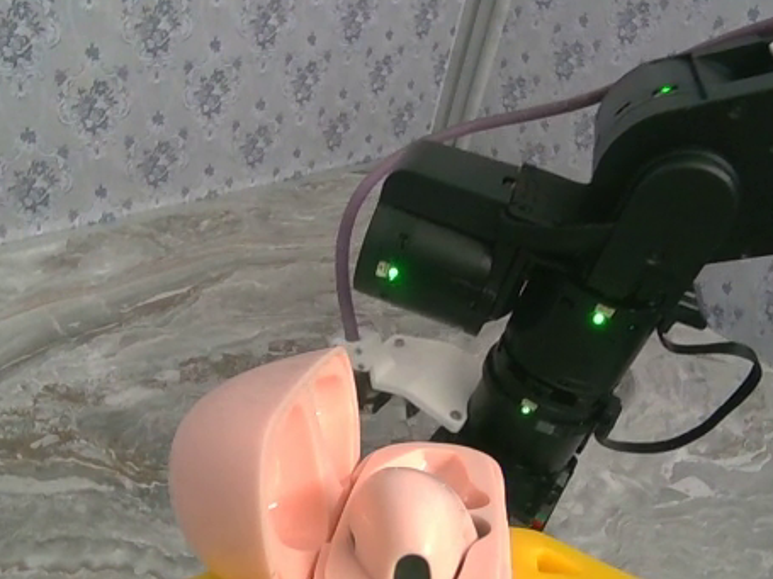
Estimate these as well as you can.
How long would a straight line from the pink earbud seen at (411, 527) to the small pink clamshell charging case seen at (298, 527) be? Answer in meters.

0.014 meters

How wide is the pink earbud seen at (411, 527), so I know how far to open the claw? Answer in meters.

0.013 meters

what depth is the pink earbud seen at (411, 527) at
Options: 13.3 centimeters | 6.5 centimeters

6.5 centimeters

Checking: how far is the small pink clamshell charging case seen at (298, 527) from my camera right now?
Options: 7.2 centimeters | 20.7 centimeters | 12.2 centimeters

7.2 centimeters

